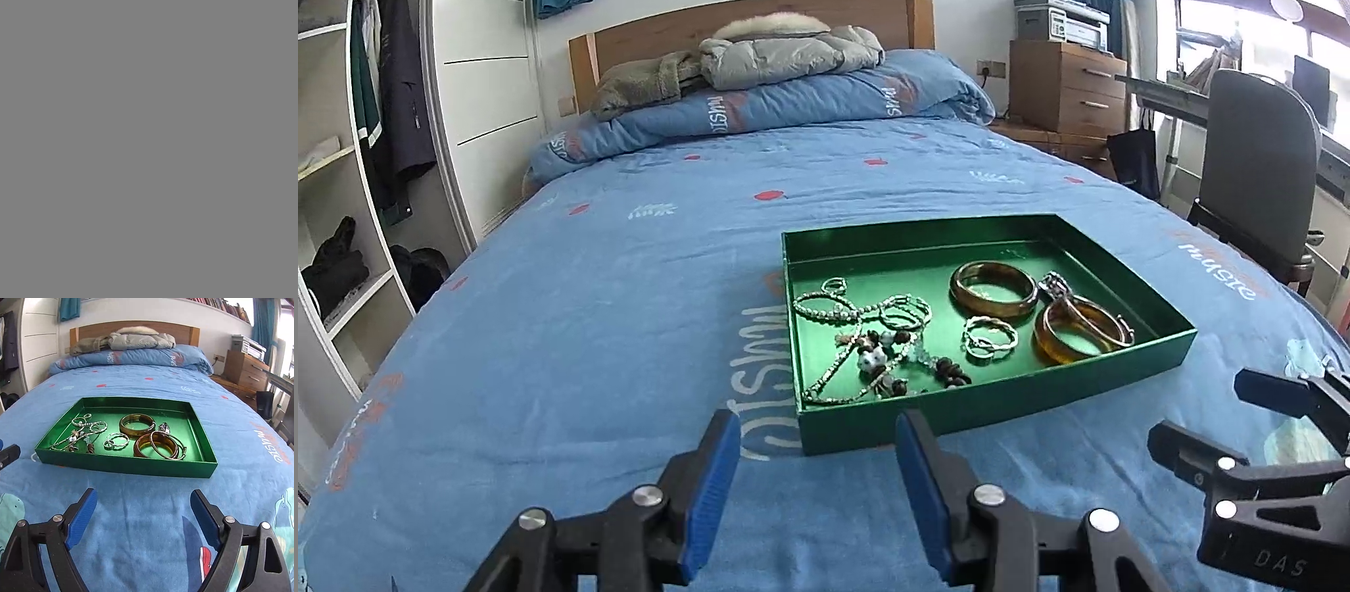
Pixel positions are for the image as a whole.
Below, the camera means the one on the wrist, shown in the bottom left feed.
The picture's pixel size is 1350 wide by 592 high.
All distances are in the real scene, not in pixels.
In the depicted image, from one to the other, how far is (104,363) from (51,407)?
2.841ft

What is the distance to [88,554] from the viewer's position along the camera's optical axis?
11.3 centimetres

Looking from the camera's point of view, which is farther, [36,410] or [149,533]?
[36,410]

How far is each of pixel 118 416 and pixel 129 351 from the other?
3.273 feet

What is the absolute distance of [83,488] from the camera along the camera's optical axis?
177 mm

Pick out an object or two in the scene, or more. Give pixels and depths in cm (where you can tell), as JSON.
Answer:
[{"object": "blue patterned bedspread", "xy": [140, 372], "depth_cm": 76.9}, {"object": "amber bangle", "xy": [156, 446]}, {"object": "shallow green metal tray", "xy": [131, 467], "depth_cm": 19.2}]

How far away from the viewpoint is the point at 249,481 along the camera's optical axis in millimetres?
200

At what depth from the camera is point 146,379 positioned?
65.1 centimetres

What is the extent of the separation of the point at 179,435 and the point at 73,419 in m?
0.26

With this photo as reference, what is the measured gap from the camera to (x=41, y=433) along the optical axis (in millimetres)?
268

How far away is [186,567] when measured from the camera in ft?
0.35

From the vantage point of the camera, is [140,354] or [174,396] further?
[140,354]

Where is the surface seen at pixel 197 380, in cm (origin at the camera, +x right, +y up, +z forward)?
(31.4, 40.0, 76.4)

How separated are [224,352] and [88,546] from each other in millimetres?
2156

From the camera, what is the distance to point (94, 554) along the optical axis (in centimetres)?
11.3

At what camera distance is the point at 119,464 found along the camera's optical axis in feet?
0.62

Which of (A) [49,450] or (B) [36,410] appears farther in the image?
(B) [36,410]

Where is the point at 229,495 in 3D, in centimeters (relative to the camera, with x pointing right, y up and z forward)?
(12.9, -7.7, 17.9)
